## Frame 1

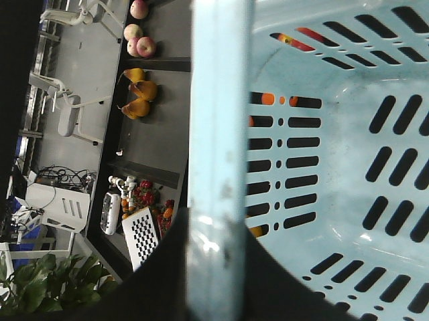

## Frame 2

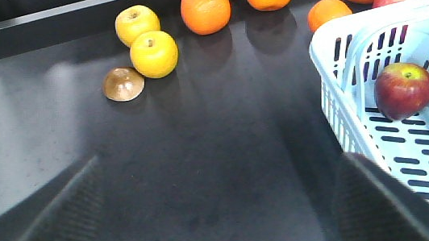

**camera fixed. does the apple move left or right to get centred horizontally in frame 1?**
right

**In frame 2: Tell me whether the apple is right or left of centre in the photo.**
right

